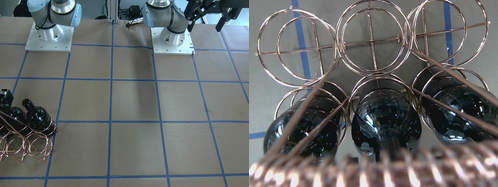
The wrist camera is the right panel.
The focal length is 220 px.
Query: From the camera's point of view, which is nearer: the coiled top bar at x=383, y=175 or the wine basket at x=370, y=38?
a: the wine basket
b: the coiled top bar
Result: b
Query: Estimate depth: pixel x=427, y=39.
a: 4 inches
b: 2 inches
c: 8 inches
d: 14 inches
Result: d
Query: If I'm looking through this camera, how far away is pixel x=464, y=91?
a: 9 inches
b: 5 inches
Result: a
Query: Any idea how far pixel x=296, y=36 is from the coiled top bar at x=383, y=175?
a: 41 inches
b: 12 inches
c: 22 inches
d: 6 inches
Result: b
Query: From where this photo was taken, how far away is pixel x=287, y=103?
a: 15 inches
b: 23 inches
c: 9 inches
d: 6 inches
Result: a
Query: Give the depth of pixel x=390, y=56 relative to the camera.
a: 14 inches
b: 28 inches
c: 54 inches
Result: a
Query: Estimate the camera's range to pixel x=393, y=119.
a: 3 inches
b: 15 inches
c: 7 inches
Result: c
